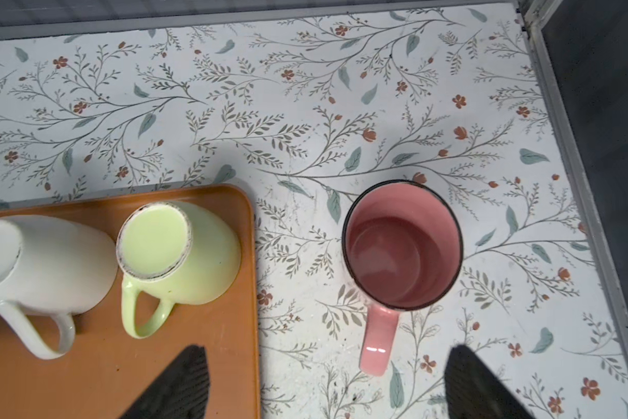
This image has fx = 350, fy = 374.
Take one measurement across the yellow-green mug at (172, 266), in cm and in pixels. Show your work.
Physical span ≈ 9.1 cm
Edge pixels: (139, 208), (193, 304)
Apparent span = √((193 - 139)² + (304 - 208)²) = 110 px
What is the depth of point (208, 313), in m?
0.341
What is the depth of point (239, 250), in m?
0.356
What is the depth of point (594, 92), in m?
0.400
